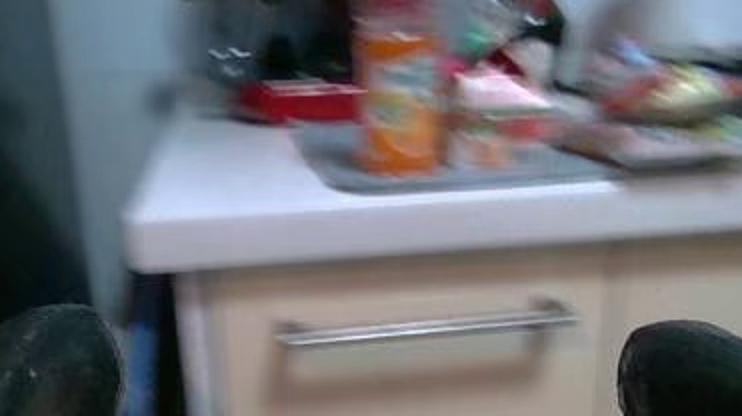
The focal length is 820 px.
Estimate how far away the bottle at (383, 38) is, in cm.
58.4
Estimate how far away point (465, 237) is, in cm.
55.2
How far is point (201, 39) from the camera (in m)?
0.99
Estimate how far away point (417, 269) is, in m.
0.56
